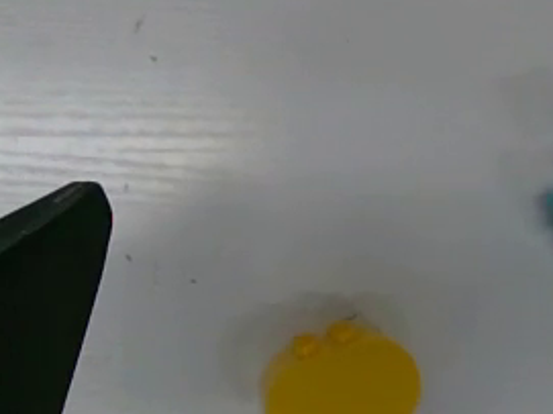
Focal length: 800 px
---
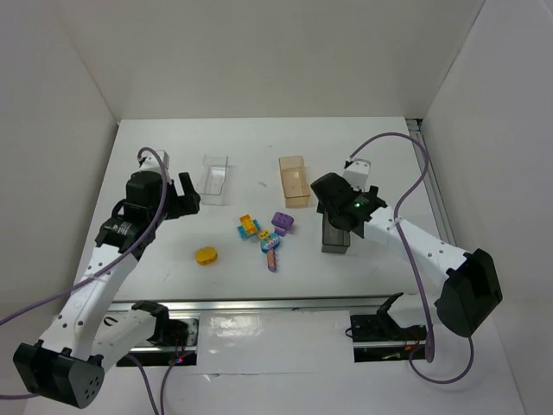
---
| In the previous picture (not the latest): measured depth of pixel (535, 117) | 361mm |
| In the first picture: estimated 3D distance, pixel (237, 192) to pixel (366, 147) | 60mm |
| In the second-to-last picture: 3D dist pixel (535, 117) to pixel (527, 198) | 38mm |
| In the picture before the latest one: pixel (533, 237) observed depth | 362mm |
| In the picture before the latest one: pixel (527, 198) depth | 361mm |
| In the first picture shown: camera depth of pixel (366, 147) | 354mm |
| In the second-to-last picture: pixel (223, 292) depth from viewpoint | 349mm |
